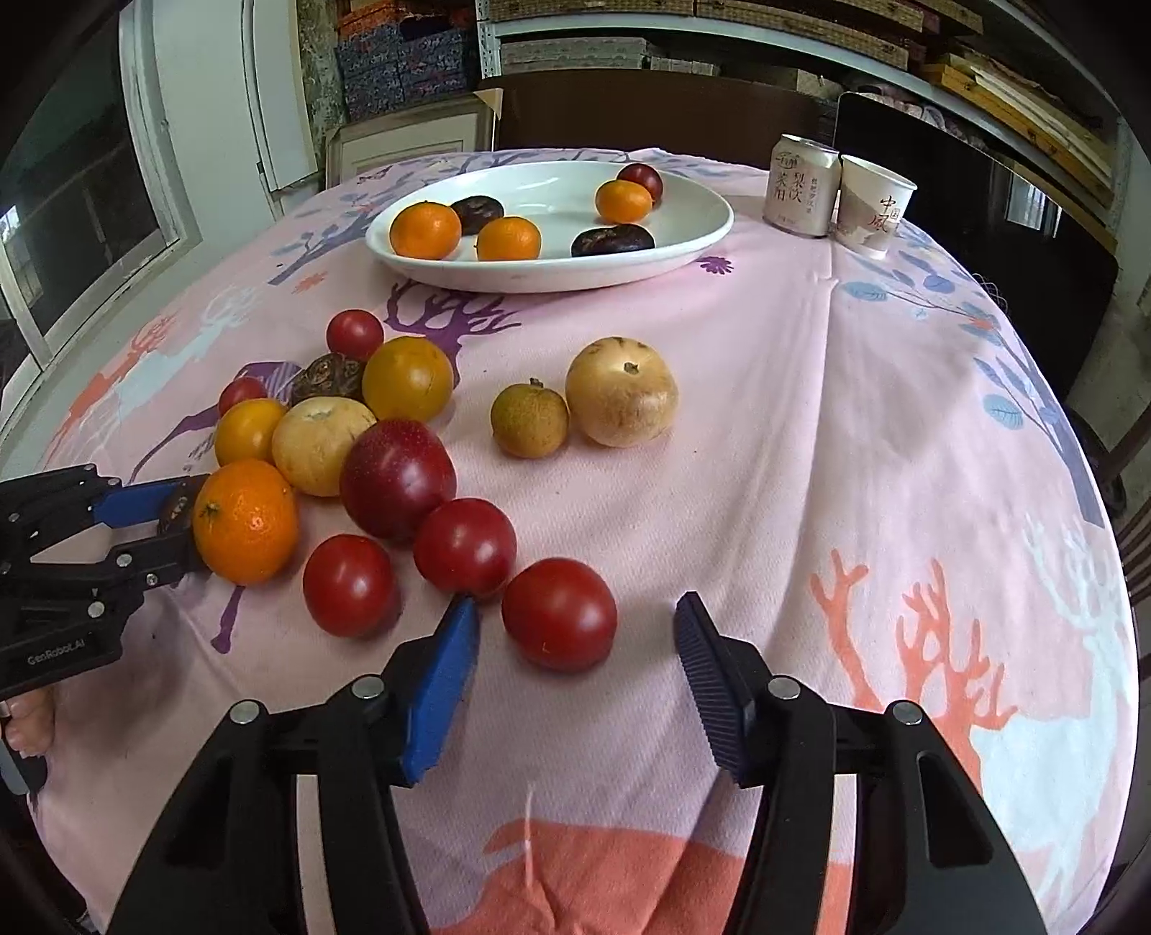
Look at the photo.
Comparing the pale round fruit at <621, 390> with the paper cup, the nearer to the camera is the pale round fruit.
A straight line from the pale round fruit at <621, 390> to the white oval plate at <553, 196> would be 29.0 cm long.
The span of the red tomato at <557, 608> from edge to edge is 2.8 cm.
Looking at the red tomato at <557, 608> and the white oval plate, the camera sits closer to the red tomato.
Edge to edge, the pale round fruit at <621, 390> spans 3.8 cm.
